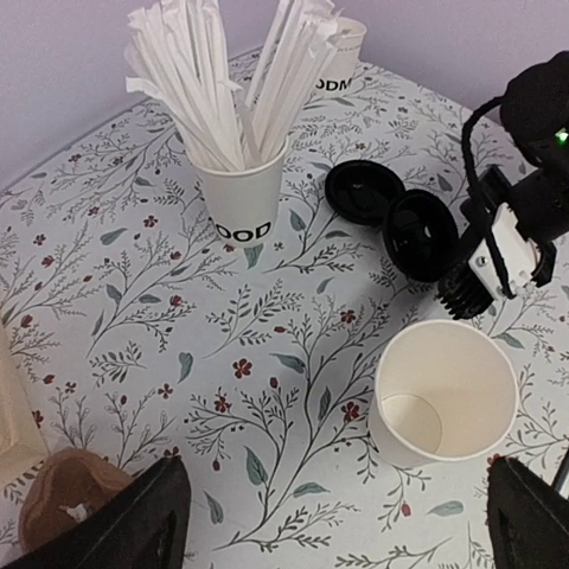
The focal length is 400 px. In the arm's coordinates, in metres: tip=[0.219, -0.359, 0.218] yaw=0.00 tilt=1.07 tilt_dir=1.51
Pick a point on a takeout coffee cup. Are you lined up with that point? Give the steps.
Takeout coffee cup: at (447, 391)
Spot straight below the gripper: (305, 514)
Error right in the picture ≈ 0.104 m
Error up in the picture ≈ 0.089 m
Picture right, in the arm's axes = (cos(yaw), sin(yaw)) = (cos(0.00), sin(0.00)) = (1.000, 0.000)
Picture up, in the arm's axes = (-sin(yaw), cos(yaw)) = (0.000, 1.000)
Move = error right × picture right + error up × picture up = 0.104 × (1.000, 0.000) + 0.089 × (0.000, 1.000) = (0.104, 0.089) m
Goal = tip + move = (0.219, -0.359) + (0.104, 0.089) = (0.323, -0.270) m
Distance to move = √(0.104² + 0.089²) = 0.137 m
Lined up (within 0.02 m)? 0.137 ≥ 0.02, so no
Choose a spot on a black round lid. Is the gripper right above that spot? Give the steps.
Black round lid: at (426, 235)
Spot straight below the gripper: (305, 514)
Error right in the picture ≈ 0.108 m
Error up in the picture ≈ 0.250 m
Picture right, in the arm's axes = (cos(yaw), sin(yaw)) = (cos(0.00), sin(0.00)) = (1.000, 0.000)
Picture up, in the arm's axes = (-sin(yaw), cos(yaw)) = (0.000, 1.000)
Move = error right × picture right + error up × picture up = 0.108 × (1.000, 0.000) + 0.250 × (0.000, 1.000) = (0.108, 0.250) m
Goal = tip + move = (0.219, -0.359) + (0.108, 0.250) = (0.327, -0.109) m
Distance to move = √(0.108² + 0.250²) = 0.272 m
Lined up (within 0.02 m)? 0.272 ≥ 0.02, so no
